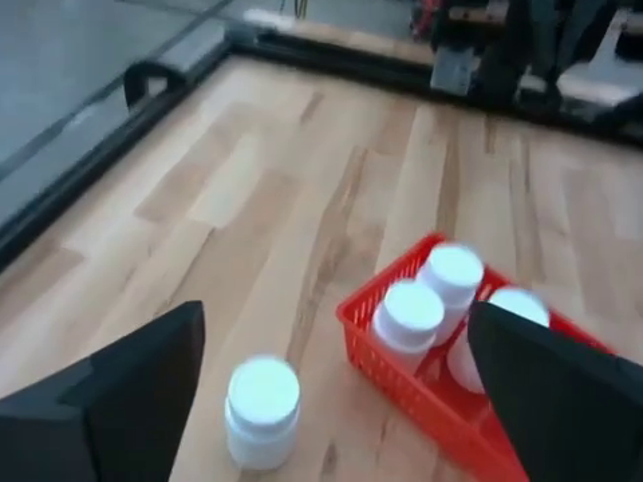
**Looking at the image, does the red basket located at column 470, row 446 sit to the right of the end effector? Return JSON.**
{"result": true}

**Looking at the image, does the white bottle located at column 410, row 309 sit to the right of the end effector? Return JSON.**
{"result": true}

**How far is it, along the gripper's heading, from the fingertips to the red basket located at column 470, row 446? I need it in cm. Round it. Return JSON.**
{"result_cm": 9}

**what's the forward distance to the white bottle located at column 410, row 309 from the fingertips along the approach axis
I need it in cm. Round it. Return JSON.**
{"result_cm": 13}

